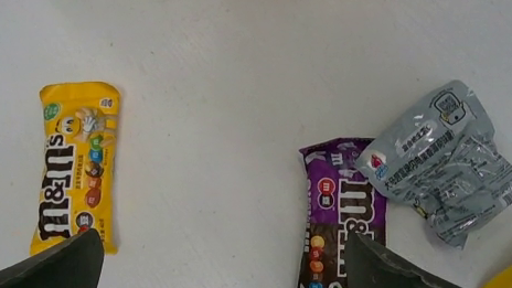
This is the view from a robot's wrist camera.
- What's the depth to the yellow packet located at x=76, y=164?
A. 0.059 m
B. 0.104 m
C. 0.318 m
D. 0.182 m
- C. 0.318 m
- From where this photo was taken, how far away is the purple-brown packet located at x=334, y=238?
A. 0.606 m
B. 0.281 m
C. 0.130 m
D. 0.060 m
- B. 0.281 m
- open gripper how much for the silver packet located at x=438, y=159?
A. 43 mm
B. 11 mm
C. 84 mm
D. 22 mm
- C. 84 mm
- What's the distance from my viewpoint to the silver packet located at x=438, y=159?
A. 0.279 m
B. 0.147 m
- A. 0.279 m
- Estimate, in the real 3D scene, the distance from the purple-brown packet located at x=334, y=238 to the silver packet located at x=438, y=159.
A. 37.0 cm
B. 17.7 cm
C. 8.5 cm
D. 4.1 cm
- C. 8.5 cm
